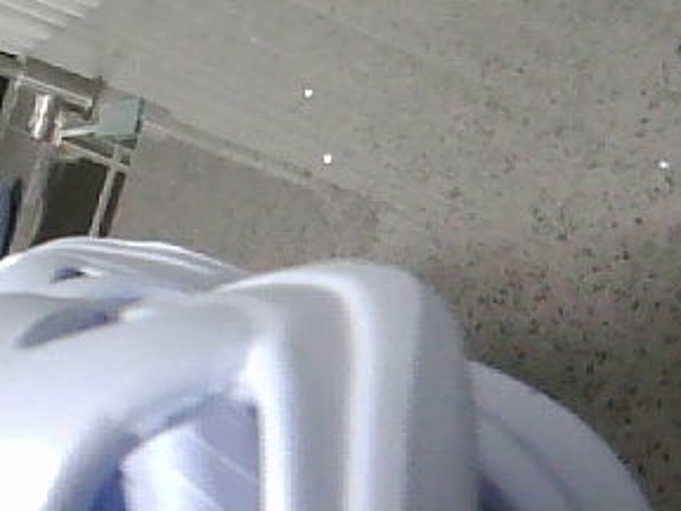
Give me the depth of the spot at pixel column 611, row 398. ~38.8 cm.
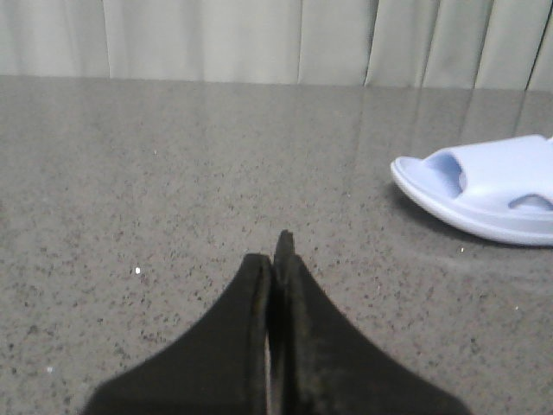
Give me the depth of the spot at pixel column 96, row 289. ~25.8 cm.
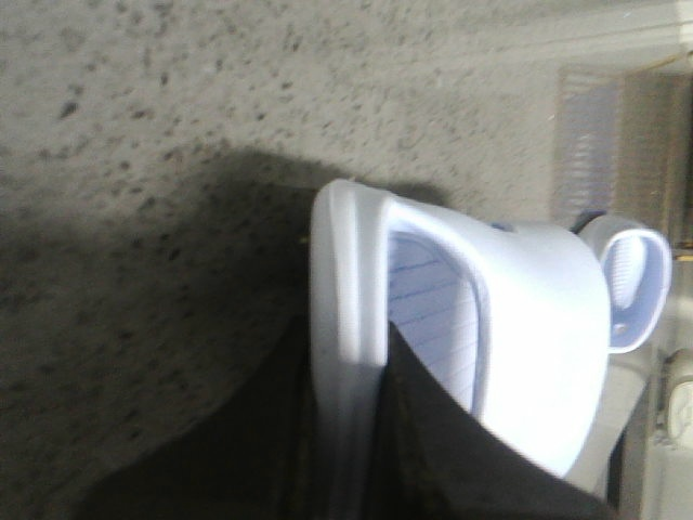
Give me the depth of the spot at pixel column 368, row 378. ~9.6 cm.
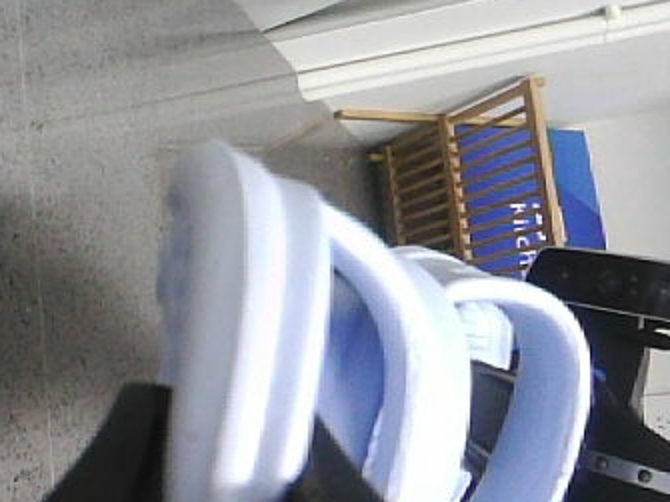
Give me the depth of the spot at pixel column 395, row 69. ~126.1 cm.
